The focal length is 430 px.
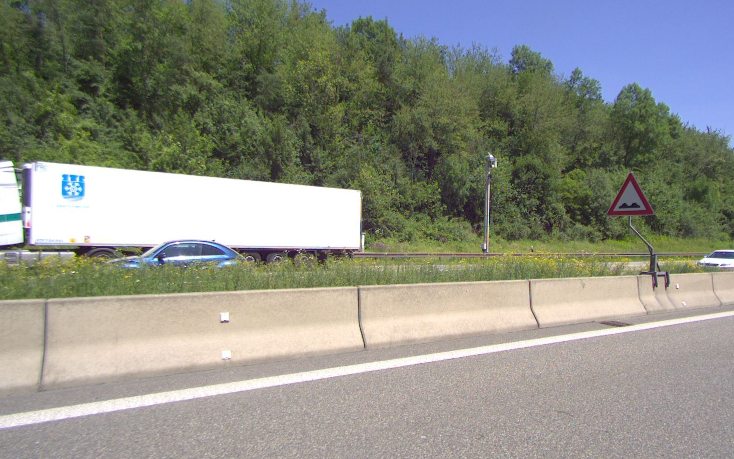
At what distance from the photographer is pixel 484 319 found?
7071 mm

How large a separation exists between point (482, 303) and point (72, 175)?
18.7 meters

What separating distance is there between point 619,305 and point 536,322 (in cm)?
274

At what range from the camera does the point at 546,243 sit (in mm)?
42756

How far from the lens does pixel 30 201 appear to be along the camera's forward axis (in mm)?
16072

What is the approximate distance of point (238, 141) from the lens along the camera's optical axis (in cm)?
3593

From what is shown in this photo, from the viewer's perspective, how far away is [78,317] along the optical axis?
4.46 metres

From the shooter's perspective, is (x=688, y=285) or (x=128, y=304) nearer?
(x=128, y=304)

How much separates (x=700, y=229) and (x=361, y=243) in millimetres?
71312

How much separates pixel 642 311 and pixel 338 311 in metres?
7.30

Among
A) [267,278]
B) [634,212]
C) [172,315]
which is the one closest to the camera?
[172,315]

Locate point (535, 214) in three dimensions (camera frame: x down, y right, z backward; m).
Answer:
(-1.64, 18.59, -47.12)

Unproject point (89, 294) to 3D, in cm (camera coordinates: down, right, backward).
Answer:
(72, -322, -509)

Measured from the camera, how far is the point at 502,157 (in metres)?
50.9

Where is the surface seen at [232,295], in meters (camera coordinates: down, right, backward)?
(0.76, -1.60, -5.20)

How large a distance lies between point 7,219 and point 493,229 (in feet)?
134

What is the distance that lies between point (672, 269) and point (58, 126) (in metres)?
35.5

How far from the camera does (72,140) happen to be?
2739cm

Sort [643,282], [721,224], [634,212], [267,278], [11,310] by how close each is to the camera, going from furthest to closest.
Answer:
[721,224] → [634,212] → [643,282] → [267,278] → [11,310]

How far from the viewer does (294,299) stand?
18.2 feet

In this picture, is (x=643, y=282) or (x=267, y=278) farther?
(x=643, y=282)

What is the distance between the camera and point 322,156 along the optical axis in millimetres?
39104

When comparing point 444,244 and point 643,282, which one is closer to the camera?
point 643,282
